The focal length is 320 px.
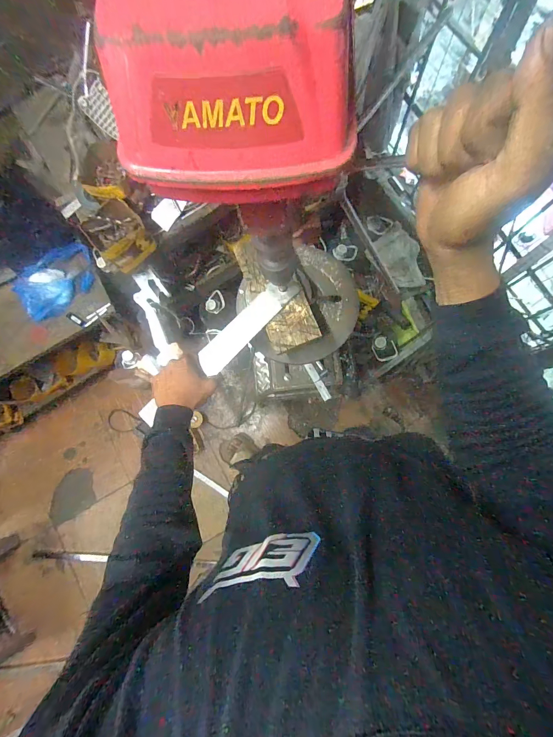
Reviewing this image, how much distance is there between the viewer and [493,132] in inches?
7.39

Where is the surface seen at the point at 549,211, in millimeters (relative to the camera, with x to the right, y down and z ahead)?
(666, -382, 785)

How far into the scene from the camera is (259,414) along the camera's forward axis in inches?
59.76

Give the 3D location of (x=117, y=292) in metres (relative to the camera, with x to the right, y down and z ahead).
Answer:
(-0.598, -0.285, 1.210)

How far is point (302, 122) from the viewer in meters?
0.189

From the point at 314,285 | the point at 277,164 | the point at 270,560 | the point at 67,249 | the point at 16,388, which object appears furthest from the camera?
the point at 16,388

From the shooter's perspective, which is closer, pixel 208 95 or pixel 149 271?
pixel 208 95

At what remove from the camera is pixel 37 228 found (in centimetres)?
113.3

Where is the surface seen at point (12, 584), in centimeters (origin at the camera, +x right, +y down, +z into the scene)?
(-122.9, 100.7, 149.9)

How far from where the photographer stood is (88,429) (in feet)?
5.106

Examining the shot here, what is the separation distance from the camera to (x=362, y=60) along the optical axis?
2.364 feet

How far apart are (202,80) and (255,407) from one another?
1.392m

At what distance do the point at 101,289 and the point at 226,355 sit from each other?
0.828 m

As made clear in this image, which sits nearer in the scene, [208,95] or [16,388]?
[208,95]

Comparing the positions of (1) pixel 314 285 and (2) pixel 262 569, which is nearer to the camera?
(2) pixel 262 569

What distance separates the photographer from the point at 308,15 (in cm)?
16.0

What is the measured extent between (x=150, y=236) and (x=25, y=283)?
0.646 meters

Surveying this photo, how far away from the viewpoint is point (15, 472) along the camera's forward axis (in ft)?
5.303

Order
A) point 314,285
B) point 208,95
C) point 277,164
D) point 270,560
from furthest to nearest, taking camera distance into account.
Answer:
point 314,285, point 270,560, point 277,164, point 208,95

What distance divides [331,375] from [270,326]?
0.496m

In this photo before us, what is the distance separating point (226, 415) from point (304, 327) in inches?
40.90

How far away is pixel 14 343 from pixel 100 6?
1444mm

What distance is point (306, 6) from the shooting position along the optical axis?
0.526 feet
